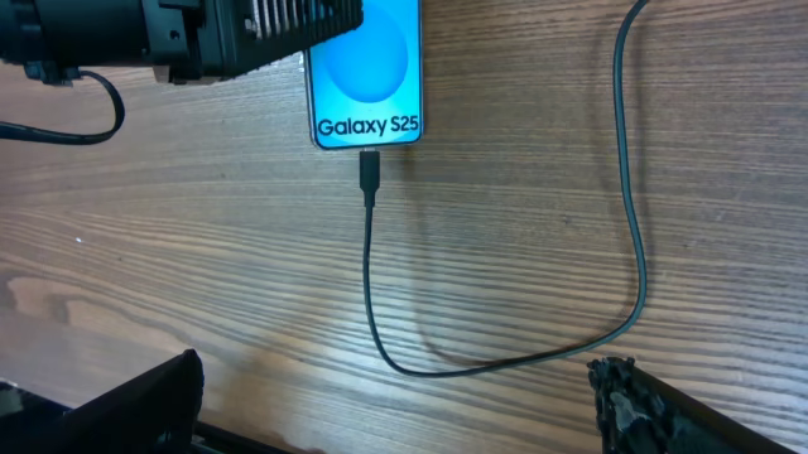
lateral move to align with the phone near column 362, row 64:
left by 2.3 cm
forward gap from the gripper tips along the gripper's axis to the phone near column 362, row 64:
18.6 cm
the phone near column 362, row 64 vertical offset from gripper line, end-effector frame:
up by 5.7 cm
